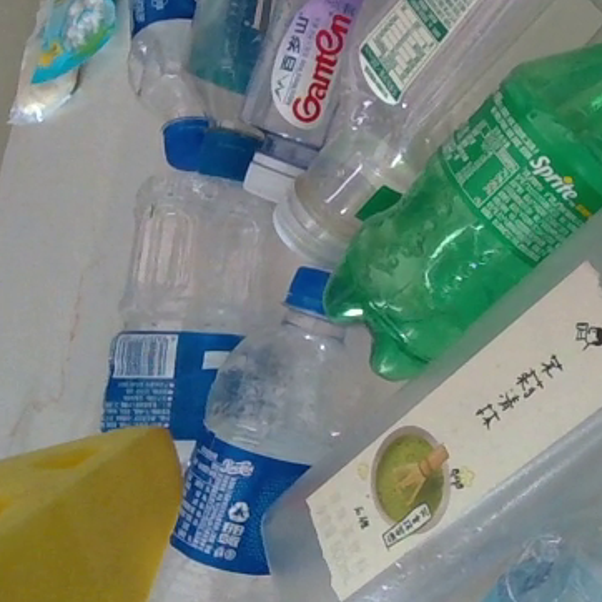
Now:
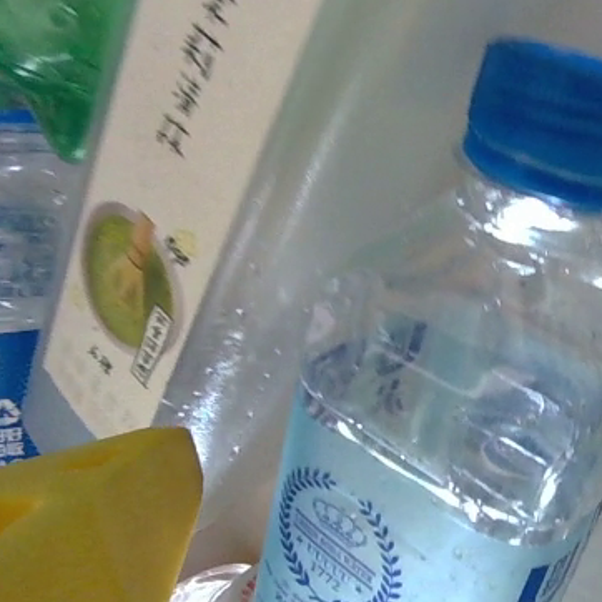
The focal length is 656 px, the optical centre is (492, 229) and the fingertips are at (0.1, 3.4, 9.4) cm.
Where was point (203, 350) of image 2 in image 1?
[443, 543]
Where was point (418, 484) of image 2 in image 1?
out of view
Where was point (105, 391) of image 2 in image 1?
[353, 538]
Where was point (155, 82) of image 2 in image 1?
[489, 382]
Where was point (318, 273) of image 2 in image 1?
[530, 522]
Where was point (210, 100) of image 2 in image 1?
[522, 410]
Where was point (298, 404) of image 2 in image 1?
out of view
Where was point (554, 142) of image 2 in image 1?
out of view
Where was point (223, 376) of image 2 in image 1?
[444, 563]
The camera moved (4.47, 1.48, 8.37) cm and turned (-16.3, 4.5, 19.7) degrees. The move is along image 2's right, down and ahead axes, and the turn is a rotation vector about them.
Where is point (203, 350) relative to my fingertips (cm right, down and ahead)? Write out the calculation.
In image 1: (443, 543)
Lens distortion: small
Without the rotation = (443, 543) rotated by (16.3, -4.5, -19.7) degrees = (468, 347)
Shift in x = 468 - 203 = 265 px
Pixels from centre = 468 - 492 = -24 px
Depth = (focal length × move right - pixels from centre × move ahead) / shift = (656 × 4.47 - (-24) × 8.37) / 265 = (2932.32 - (-200.88)) / 265 = 3133.2 / 265 = 11.8 cm
Right of the camera = (x - centre x) × depth / focal length = (203 - 492) × 11.8 / 656 = -5.2 cm
Down from the camera = (y - centre y) × depth / focal length = (350 - 229) × 11.8 / 656 = 2.2 cm
From the fingertips = (right, down, depth) - fingertips = (-5.2, 2.2, 11.8) - (0.1, 3.4, 9.4) = (-5.3, -1.2, 2.4) cm
Would closing now pinch that exact spot? no
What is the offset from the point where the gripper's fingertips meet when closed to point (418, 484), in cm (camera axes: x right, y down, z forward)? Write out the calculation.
In image 1: out of view, so can't triangulate
Estimated depth ≈ 9.9 cm
Right of the camera = (x - centre x) × depth / focal length = (418 - 492) × 9.9 / 656 = -1.1 cm
Down from the camera = (y - centre y) × depth / focal length = (484 - 229) × 9.9 / 656 = 3.8 cm
From the fingertips = (right, down, depth) - fingertips = (-1.1, 3.8, 9.9) - (0.1, 3.4, 9.4) = (-1.2, 0.4, 0.5) cm
Would closing now pinch that exact spot? yes
